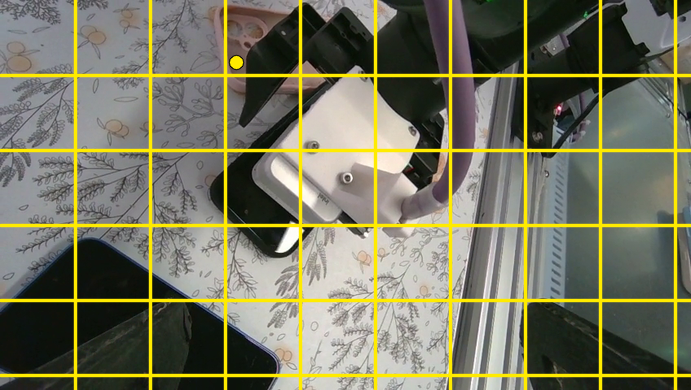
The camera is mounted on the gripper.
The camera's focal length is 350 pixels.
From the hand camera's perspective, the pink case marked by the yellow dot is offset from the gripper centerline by 0.048 m up.
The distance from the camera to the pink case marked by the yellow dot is 0.285 m.
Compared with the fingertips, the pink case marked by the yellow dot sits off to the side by 0.094 m to the left.
